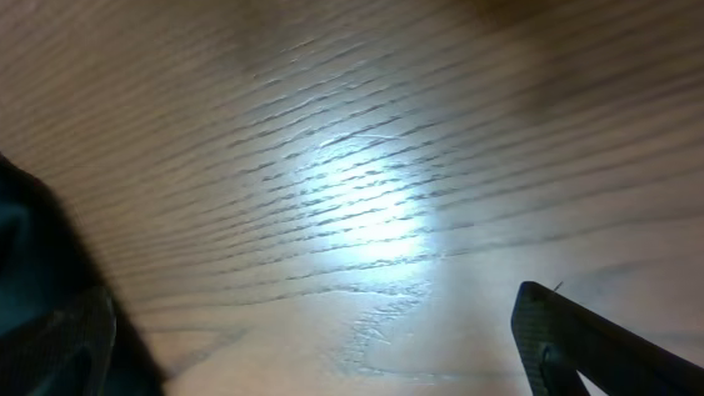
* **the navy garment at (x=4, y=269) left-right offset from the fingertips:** 14.8 cm left
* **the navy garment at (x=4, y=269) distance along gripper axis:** 8.3 cm
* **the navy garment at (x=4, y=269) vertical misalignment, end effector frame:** 5.3 cm down
